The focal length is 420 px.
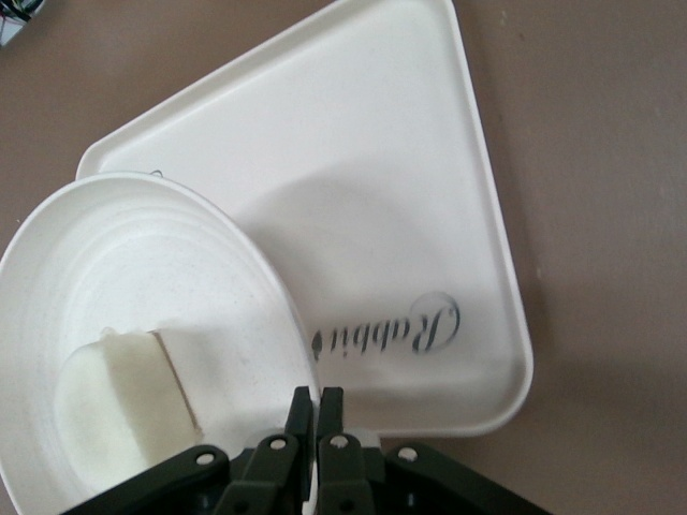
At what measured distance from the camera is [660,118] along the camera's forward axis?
0.161 metres

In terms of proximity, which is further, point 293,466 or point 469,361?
point 469,361

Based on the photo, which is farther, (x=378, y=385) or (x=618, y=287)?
(x=378, y=385)

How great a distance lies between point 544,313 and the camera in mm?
181

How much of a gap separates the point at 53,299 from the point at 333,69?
0.626 ft

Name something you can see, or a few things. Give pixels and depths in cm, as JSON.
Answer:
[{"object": "plate", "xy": [214, 280], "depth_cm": 17.7}, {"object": "tray", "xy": [397, 214], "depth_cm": 21.0}, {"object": "bun", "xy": [117, 397], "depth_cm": 16.8}]

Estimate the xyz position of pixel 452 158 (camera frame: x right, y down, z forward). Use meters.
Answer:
(0.051, -0.048, 0.197)

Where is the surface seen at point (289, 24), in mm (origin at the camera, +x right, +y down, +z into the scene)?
(-34, -141, 247)

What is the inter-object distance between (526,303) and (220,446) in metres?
0.151

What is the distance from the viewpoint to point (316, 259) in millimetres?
233

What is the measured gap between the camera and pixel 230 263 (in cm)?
17.1

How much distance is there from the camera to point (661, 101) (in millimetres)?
161

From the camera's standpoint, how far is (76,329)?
213 millimetres

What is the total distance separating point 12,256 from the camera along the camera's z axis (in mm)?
196

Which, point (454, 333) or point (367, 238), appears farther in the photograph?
point (367, 238)

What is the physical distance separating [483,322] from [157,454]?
0.151m

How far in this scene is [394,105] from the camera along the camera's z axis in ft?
0.693

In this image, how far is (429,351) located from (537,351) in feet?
0.157
